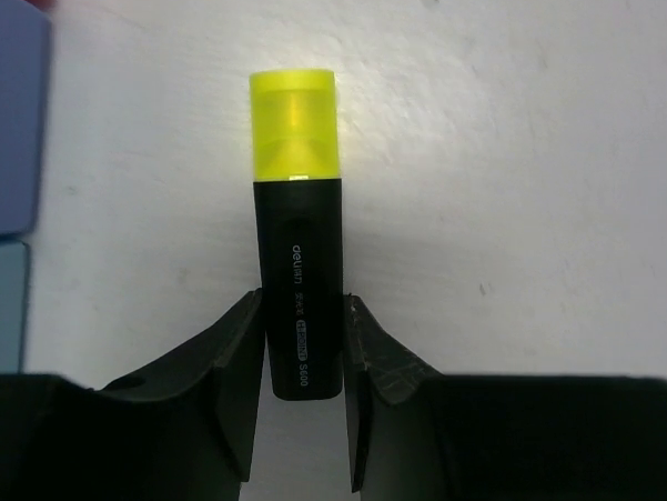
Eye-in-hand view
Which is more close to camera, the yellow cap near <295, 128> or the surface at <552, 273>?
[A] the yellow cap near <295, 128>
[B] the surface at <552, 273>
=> [A] the yellow cap near <295, 128>
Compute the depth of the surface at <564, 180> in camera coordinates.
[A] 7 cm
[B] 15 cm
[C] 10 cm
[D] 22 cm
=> [B] 15 cm
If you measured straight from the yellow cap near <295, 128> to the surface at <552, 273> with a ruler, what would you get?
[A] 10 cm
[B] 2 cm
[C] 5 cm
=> [A] 10 cm
